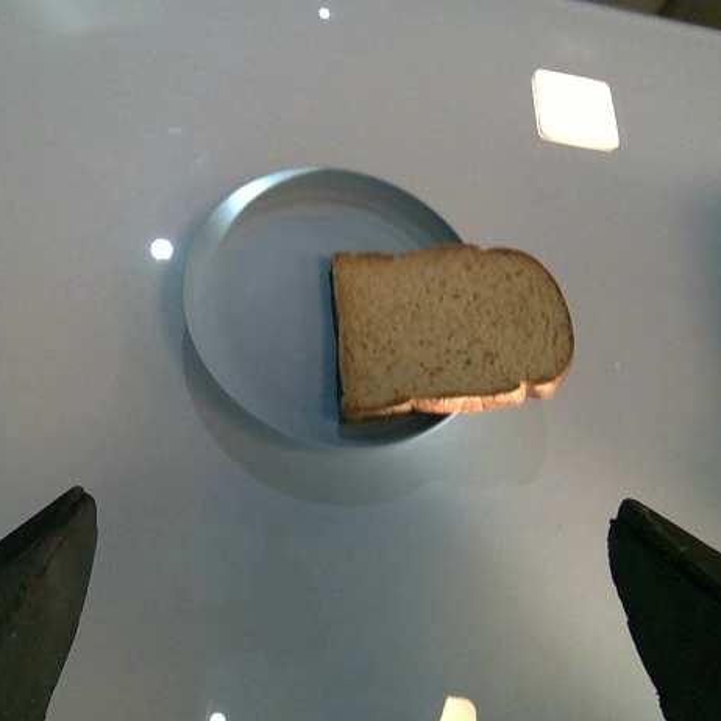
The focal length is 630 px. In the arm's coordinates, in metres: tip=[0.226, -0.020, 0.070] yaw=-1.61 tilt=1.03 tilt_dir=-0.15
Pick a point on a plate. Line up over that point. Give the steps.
Plate: pixel (255, 298)
Spot straight below the gripper: (210, 650)
Offset right in the image ≈ 0.011 m
Offset up in the image ≈ 0.208 m
Image right, in the arm's axes = (cos(yaw), sin(yaw)) = (cos(-1.61), sin(-1.61)) = (-0.039, -0.999)
Image up, in the arm's axes = (-sin(yaw), cos(yaw)) = (0.999, -0.039)
Move = offset right · image right + offset up · image up = 0.011 · (-0.039, -0.999) + 0.208 · (0.999, -0.039) = (0.207, -0.019) m
New position = tip + move = (0.226, -0.020) + (0.207, -0.019) = (0.433, -0.039) m
Length of the move = √(0.207² + (-0.019)²) = 0.208 m
Lined up before the move (within 0.02 m)? 0.208 ≥ 0.02, so no
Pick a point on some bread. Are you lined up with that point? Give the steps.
Bread: pixel (450, 328)
Spot straight below the gripper: (210, 650)
Offset right in the image ≈ 0.127 m
Offset up in the image ≈ 0.181 m
Image right, in the arm's axes = (cos(yaw), sin(yaw)) = (cos(-1.61), sin(-1.61)) = (-0.039, -0.999)
Image up, in the arm's axes = (-sin(yaw), cos(yaw)) = (0.999, -0.039)
Move = offset right · image right + offset up · image up = 0.127 · (-0.039, -0.999) + 0.181 · (0.999, -0.039) = (0.176, -0.134) m
New position = tip + move = (0.226, -0.020) + (0.176, -0.134) = (0.402, -0.154) m
Length of the move = √(0.176² + (-0.134)²) = 0.221 m
Lined up (within 0.02 m)? 0.221 ≥ 0.02, so no
